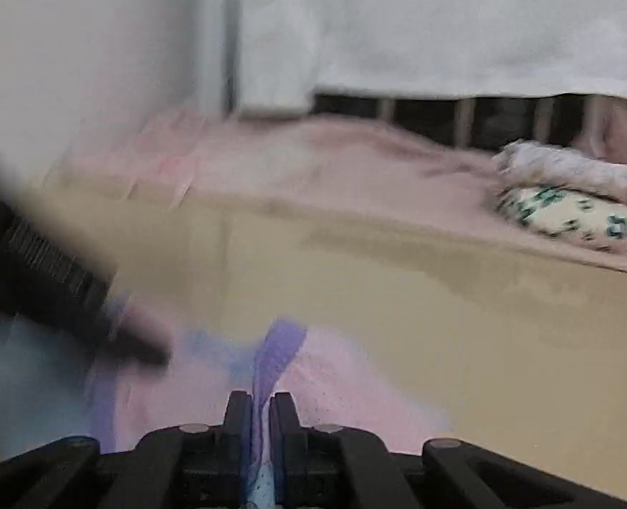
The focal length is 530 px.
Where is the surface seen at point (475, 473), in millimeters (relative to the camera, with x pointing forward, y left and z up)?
(83, -28, -37)

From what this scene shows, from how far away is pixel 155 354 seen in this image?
8.06 inches

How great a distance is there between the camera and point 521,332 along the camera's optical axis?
1.151 feet

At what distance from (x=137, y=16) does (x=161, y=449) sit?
0.882 metres

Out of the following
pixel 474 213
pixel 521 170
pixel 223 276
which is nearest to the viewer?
pixel 223 276

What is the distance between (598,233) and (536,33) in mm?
336

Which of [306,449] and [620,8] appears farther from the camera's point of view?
[620,8]

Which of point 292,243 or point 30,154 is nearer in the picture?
point 292,243

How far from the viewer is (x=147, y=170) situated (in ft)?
2.141

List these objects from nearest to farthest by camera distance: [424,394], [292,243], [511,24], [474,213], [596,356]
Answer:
[424,394], [596,356], [292,243], [474,213], [511,24]

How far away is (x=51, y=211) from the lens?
506 millimetres

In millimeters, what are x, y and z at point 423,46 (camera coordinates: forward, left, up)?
(760, -171, 314)

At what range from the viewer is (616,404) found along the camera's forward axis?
0.271 metres

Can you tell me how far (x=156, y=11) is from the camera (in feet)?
2.784

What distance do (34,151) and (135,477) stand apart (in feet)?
2.295

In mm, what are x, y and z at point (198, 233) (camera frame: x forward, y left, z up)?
(479, 104, 19)

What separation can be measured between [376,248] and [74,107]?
1.678 ft

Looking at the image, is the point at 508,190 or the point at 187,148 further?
the point at 187,148

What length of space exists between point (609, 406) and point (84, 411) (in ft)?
0.914

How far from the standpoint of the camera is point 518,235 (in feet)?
1.772

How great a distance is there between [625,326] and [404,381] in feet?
0.735

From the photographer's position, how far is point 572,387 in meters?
0.287

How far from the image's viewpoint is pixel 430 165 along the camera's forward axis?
0.780 metres
